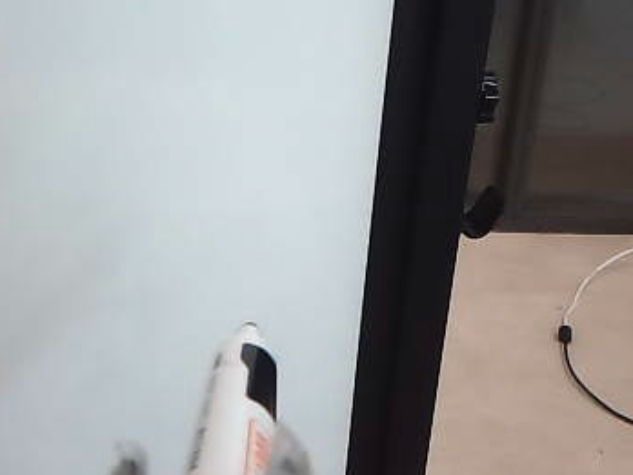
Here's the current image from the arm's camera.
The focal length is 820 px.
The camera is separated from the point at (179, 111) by 13.0 in.
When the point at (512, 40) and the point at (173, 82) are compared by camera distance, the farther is the point at (512, 40).
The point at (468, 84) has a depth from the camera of 12.7 in.
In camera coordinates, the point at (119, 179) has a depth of 13.4 in.
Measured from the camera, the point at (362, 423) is 16.2 in away.
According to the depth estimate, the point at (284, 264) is 14.5 in from the camera.
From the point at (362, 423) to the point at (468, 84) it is 7.0 in.
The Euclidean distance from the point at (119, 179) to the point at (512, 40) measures 68.1 in.
